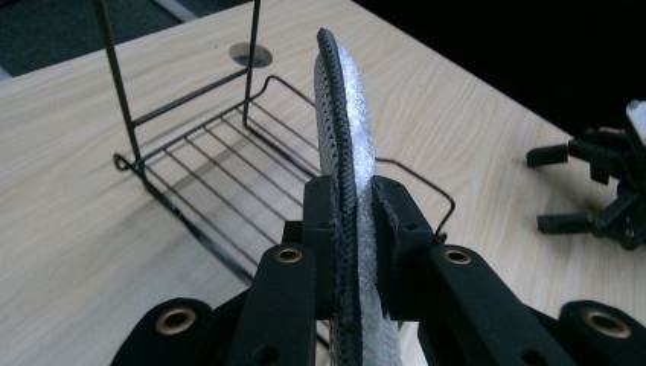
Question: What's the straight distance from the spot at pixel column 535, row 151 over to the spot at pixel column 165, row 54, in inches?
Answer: 16.9

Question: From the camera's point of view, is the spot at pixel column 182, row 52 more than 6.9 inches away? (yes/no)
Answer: Yes

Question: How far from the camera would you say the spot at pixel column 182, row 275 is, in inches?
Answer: 8.6

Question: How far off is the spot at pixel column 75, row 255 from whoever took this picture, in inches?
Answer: 8.2

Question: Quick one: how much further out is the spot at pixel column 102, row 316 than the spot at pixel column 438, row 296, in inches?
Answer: 5.0

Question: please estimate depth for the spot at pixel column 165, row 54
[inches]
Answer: 13.6

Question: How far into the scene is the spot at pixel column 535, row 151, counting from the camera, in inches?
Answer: 15.2

